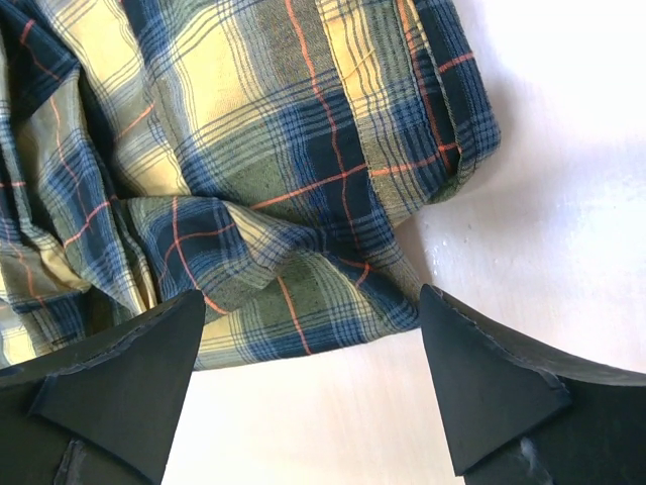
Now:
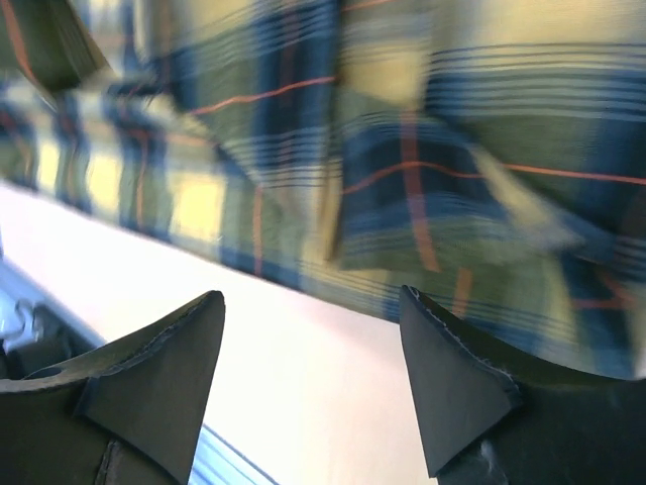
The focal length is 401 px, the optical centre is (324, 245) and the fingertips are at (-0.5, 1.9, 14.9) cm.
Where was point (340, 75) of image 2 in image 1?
[130, 190]
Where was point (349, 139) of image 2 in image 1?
[147, 238]
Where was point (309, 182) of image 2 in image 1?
[126, 285]
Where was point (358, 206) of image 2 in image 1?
[165, 287]
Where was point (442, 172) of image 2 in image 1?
[202, 235]
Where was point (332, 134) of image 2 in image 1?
[129, 241]
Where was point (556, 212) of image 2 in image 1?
[281, 229]
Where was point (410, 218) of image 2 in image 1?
[191, 282]
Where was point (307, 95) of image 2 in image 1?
[99, 220]
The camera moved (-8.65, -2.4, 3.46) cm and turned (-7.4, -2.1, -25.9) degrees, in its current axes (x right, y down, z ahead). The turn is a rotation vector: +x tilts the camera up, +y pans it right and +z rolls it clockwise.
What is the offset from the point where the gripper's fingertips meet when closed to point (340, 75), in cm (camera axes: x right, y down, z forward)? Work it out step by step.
Same point in image 1: (130, 190)
Lens distortion: small
Corrected for the turn = (130, 190) rotated by (7.4, 2.1, 25.9) degrees = (196, 60)
Shift in x = 196 - 340 = -144 px
Pixels from centre = 196 - 324 = -128 px
Depth = (focal length * move right - pixels from centre * move ahead) / shift = (401 * (-8.65) - (-128) * 3.46) / (-144) = (-3468.65 - (-442.88)) / (-144) = -3025.77 / (-144) = 21.0 cm
Right of the camera = (x - centre x) * depth / focal length = (340 - 324) * 21.0 / 401 = 0.8 cm
Down from the camera = (y - centre y) * depth / focal length = (75 - 245) * 21.0 / 401 = -8.9 cm
Offset = (right, down, depth) - fingertips = (0.8, -8.9, 21.0) - (-0.5, 1.9, 14.9) = (1.3, -10.8, 6.1) cm
Between the fingers? no
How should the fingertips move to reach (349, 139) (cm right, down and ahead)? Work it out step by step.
Same point in image 1: (147, 238)
Lens distortion: small
Corrected for the turn = (147, 238) rotated by (7.4, 2.1, 25.9) degrees = (192, 114)
Shift in x = 192 - 349 = -157 px
Pixels from centre = 192 - 324 = -132 px
Depth = (focal length * move right - pixels from centre * move ahead) / shift = (401 * (-8.65) - (-132) * 3.46) / (-157) = (-3468.65 - (-456.72)) / (-157) = -3011.93 / (-157) = 19.2 cm
Right of the camera = (x - centre x) * depth / focal length = (349 - 324) * 19.2 / 401 = 1.2 cm
Down from the camera = (y - centre y) * depth / focal length = (139 - 245) * 19.2 / 401 = -5.1 cm
Offset = (right, down, depth) - fingertips = (1.2, -5.1, 19.2) - (-0.5, 1.9, 14.9) = (1.7, -7.0, 4.3) cm
Between the fingers? no
